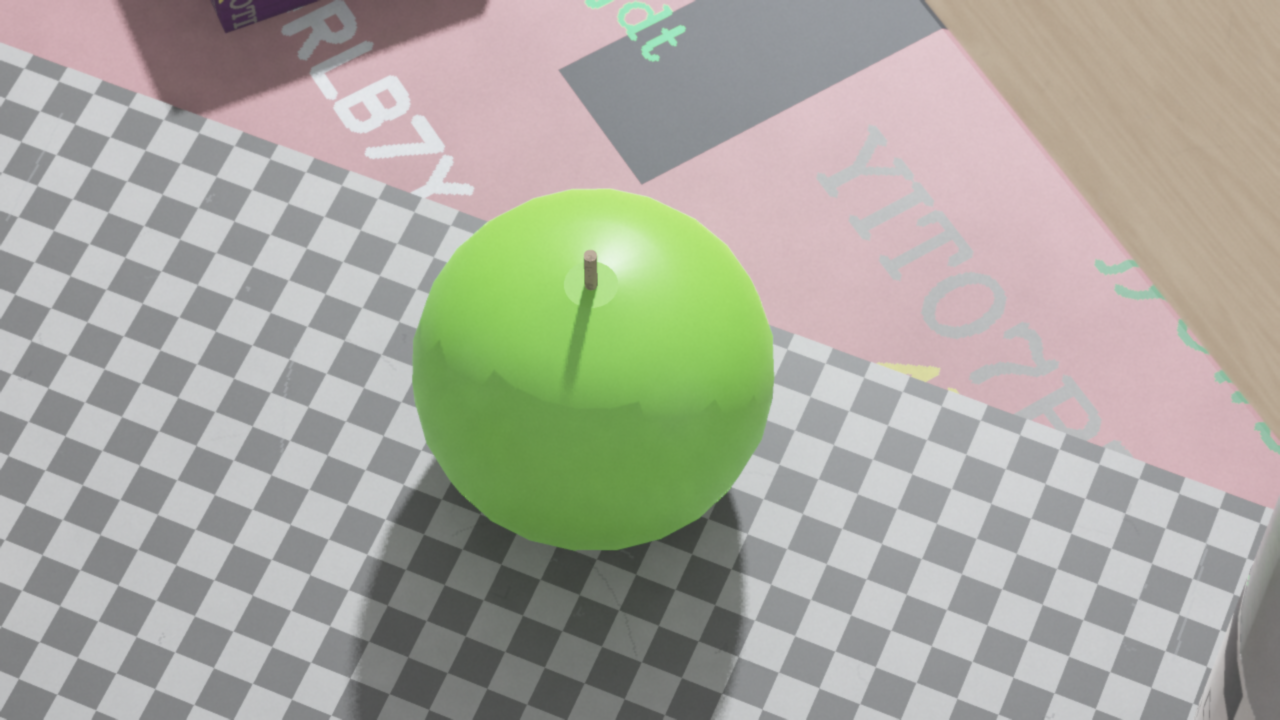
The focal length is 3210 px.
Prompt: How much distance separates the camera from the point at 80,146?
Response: About 26.4in.

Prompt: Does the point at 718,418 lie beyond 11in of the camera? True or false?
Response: True.

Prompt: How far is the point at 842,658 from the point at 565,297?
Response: About 3.6in.

